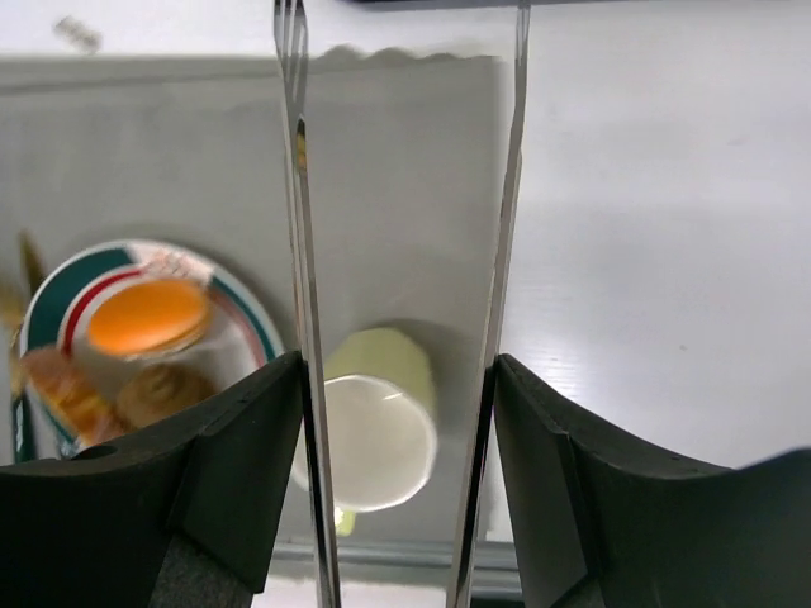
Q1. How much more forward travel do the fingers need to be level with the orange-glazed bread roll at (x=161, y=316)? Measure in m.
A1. approx. 0.120 metres

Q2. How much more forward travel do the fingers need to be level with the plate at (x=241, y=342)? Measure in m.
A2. approx. 0.129 metres

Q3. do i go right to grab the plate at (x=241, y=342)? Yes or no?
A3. no

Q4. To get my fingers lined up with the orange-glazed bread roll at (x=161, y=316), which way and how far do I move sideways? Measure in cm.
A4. 16.4 centimetres to the left

